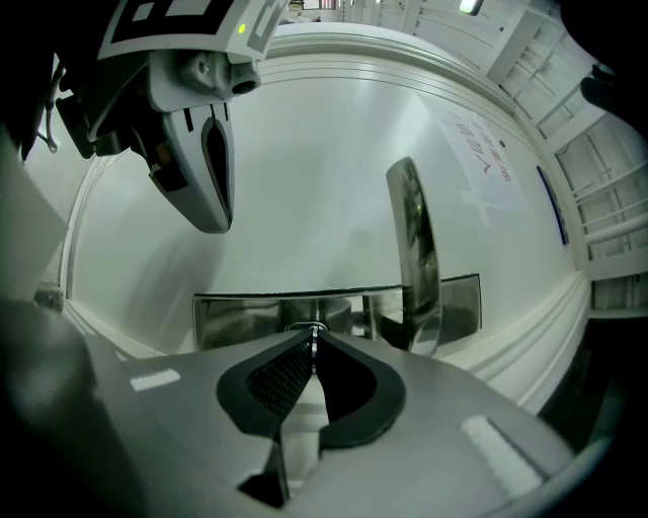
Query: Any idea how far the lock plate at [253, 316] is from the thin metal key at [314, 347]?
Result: 2.5 inches
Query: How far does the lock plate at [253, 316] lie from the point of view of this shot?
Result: 4.9 inches
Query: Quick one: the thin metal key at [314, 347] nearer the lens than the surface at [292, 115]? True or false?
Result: True
